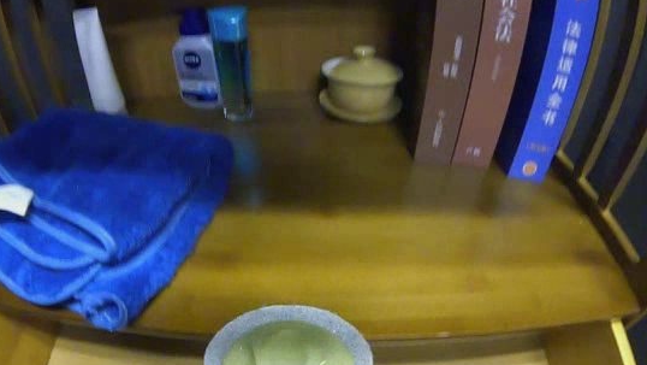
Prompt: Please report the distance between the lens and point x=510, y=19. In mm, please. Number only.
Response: 252

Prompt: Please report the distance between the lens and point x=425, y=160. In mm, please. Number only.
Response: 353

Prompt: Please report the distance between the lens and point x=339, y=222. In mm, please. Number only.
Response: 288

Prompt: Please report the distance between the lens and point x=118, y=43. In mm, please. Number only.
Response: 427

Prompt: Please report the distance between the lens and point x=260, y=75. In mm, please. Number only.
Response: 467

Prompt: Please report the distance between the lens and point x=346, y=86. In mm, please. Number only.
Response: 374

